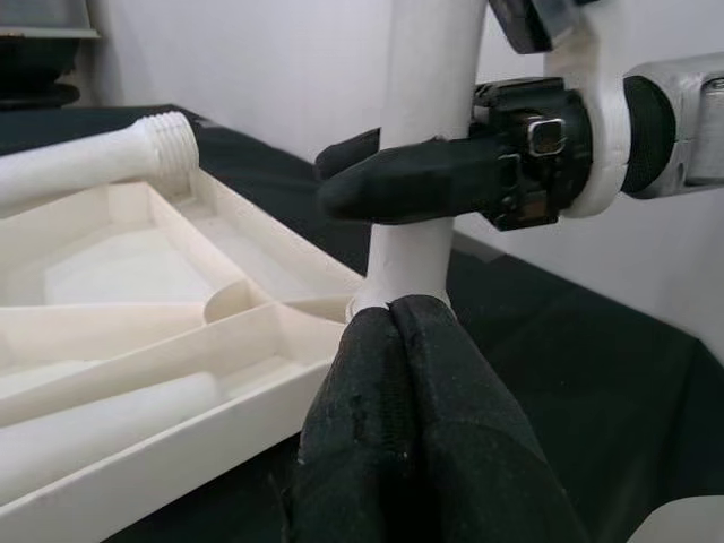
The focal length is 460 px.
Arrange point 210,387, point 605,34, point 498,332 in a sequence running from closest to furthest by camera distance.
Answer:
point 605,34 → point 210,387 → point 498,332

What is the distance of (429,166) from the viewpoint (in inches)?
6.37

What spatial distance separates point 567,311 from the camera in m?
0.370

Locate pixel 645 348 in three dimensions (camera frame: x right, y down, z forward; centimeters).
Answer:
(20.2, 5.6, 33.4)

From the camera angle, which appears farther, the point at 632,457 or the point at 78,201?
the point at 78,201

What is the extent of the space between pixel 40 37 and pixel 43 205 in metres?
0.782

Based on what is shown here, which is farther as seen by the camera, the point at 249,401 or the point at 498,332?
the point at 498,332

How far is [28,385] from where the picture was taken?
0.232 meters

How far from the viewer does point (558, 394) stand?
290 mm

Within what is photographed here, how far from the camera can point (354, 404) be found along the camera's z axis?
6.3cm

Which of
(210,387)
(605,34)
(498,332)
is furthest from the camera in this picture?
(498,332)

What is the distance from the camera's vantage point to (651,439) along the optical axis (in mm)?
262

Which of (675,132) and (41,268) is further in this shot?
(41,268)

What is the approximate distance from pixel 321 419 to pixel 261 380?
19.9 centimetres

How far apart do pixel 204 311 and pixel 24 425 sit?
9.4cm

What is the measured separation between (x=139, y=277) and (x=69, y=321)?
0.101 metres

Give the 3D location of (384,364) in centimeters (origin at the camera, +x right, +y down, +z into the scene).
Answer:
(0.3, 1.4, 7.1)

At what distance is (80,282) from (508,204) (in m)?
0.312

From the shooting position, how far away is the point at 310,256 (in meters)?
0.342

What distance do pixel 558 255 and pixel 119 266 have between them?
0.363 m

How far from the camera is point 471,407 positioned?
0.208 ft

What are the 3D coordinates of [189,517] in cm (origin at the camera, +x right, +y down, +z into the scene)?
(-7.6, 10.5, 19.8)

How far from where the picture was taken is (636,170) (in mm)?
179
